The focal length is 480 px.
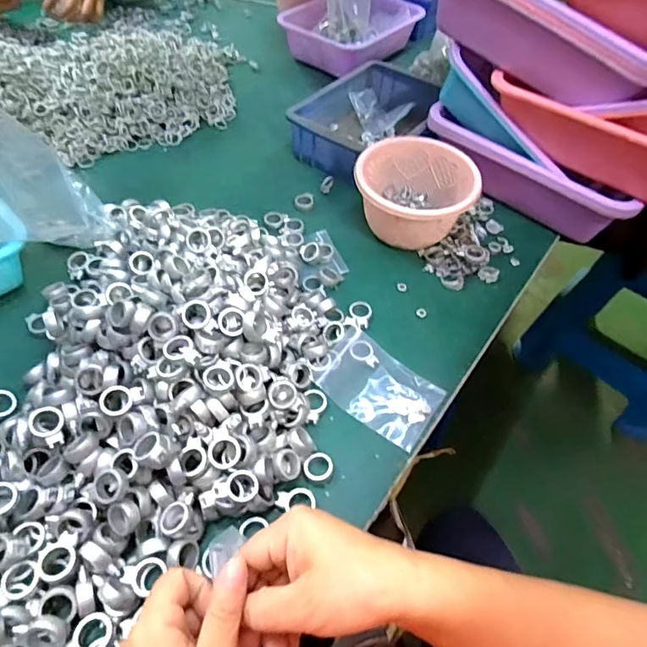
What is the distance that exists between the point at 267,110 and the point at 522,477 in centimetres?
102.3

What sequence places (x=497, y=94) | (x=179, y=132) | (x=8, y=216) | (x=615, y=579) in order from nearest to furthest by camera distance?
(x=8, y=216) < (x=497, y=94) < (x=179, y=132) < (x=615, y=579)

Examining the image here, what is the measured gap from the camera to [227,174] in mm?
700

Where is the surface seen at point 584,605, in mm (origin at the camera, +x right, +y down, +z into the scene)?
(153, 165, 279)

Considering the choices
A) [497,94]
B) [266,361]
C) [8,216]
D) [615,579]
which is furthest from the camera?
[615,579]

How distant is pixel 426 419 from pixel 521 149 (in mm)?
375

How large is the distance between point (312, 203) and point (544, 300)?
1004 mm

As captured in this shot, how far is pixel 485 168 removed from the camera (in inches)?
25.99

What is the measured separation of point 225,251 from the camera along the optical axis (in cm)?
51.0

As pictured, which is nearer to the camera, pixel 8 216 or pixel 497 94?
pixel 8 216

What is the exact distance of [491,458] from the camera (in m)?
1.21

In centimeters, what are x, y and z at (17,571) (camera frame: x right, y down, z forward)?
(-22.9, 18.5, 35.5)

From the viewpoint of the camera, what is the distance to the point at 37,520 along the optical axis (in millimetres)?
371

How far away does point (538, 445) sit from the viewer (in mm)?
1209

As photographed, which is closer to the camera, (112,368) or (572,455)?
(112,368)

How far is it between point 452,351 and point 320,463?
0.626 feet

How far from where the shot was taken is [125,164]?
0.69 meters

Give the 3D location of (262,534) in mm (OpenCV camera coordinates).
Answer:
(-36, 127, 286)

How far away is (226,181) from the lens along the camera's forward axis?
692 mm

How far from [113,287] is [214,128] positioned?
0.41 m

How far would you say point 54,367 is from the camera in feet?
1.48

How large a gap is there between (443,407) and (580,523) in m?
0.90

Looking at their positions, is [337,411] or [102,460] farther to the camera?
[337,411]
